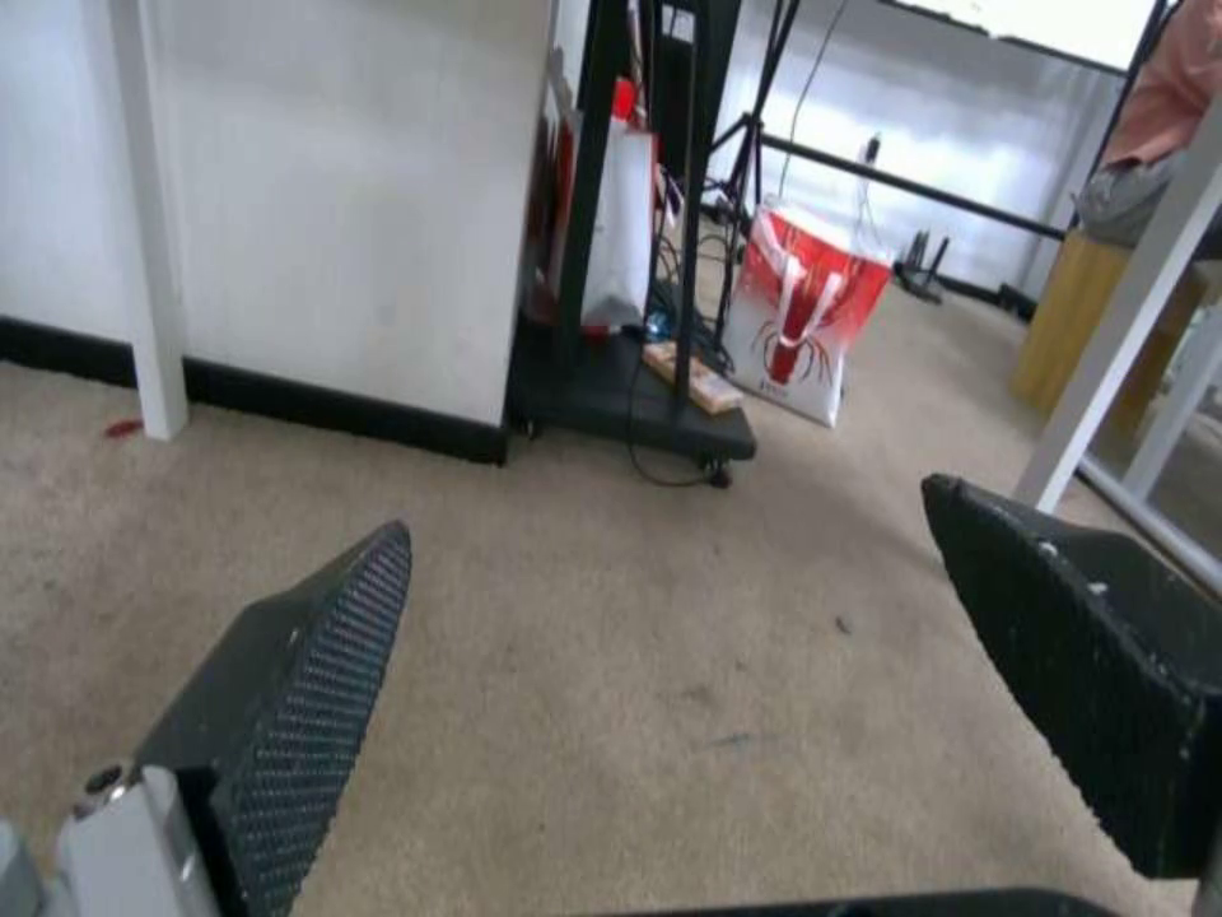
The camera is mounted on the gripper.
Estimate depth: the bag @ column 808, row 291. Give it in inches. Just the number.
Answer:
49.1
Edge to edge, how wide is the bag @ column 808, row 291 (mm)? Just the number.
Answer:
253
